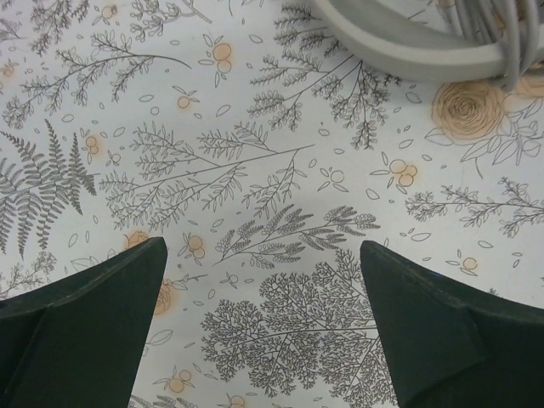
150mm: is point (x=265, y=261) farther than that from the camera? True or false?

True.

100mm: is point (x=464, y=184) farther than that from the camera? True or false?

True.

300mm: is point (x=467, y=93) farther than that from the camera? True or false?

False.

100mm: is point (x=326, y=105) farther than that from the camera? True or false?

True.

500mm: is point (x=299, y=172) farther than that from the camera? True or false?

False.

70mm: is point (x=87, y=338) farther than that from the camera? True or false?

True.

